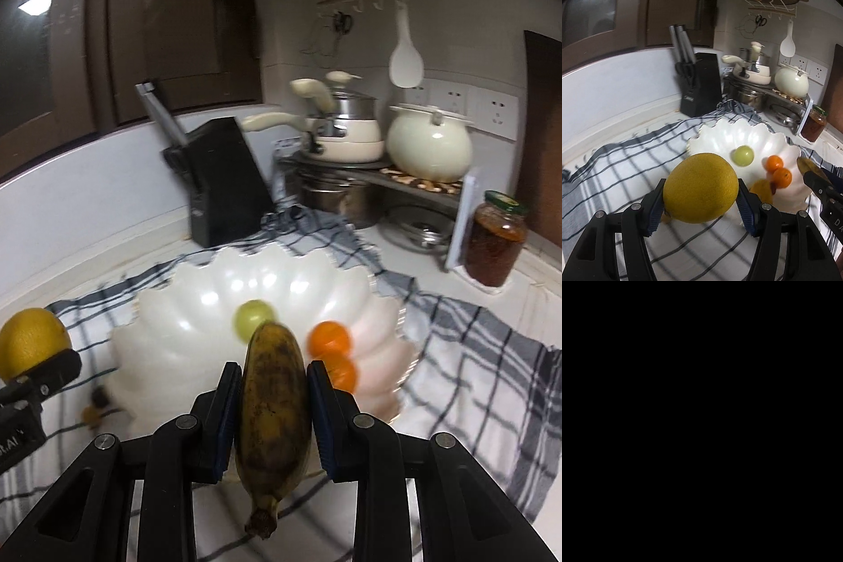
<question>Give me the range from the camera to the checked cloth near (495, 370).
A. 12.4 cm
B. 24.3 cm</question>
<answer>B</answer>
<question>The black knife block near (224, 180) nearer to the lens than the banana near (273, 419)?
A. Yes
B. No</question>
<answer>B</answer>
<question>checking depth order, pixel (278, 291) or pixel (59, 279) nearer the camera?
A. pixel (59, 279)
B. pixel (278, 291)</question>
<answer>B</answer>
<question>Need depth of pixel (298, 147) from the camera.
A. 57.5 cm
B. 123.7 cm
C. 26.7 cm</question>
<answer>A</answer>
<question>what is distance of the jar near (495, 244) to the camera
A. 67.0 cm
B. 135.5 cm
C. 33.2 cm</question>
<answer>C</answer>
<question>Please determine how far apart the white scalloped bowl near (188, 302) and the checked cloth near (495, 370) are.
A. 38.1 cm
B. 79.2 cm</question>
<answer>A</answer>
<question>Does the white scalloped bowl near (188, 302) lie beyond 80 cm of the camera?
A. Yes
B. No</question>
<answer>B</answer>
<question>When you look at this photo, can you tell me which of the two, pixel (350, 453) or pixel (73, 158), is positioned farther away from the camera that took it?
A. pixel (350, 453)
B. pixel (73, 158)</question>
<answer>B</answer>
